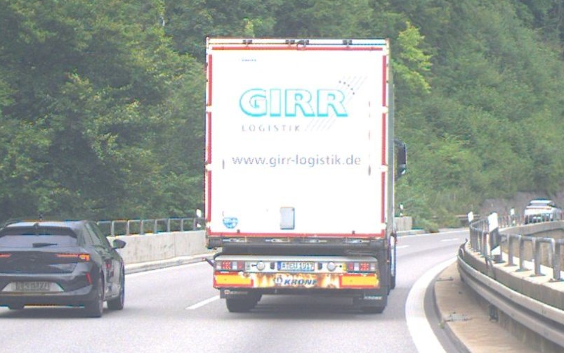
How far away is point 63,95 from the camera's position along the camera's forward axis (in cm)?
7243

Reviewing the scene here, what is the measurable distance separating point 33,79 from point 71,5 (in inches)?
112

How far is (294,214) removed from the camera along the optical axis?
32.9 m

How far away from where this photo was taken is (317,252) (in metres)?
36.6

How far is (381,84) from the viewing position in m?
32.8

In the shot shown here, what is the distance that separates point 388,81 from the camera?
108 feet

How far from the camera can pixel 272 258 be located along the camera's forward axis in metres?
33.1

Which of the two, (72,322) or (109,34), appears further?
(109,34)

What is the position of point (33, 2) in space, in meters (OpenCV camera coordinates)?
(-7.04, -4.89, 68.09)

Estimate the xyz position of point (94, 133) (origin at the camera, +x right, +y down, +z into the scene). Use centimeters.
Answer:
(-566, -129, 7261)

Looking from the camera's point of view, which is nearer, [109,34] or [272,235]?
[272,235]

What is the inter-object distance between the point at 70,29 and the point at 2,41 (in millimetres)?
5771

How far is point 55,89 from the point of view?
7270cm

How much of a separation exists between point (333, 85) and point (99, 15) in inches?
1573

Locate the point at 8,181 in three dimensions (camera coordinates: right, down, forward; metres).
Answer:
(-7.88, 0.13, 69.18)

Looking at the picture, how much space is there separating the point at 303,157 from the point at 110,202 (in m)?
41.6

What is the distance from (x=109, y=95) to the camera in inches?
2805

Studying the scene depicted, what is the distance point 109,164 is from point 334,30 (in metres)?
41.1

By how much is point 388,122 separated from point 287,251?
2602 millimetres

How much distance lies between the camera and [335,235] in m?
32.8
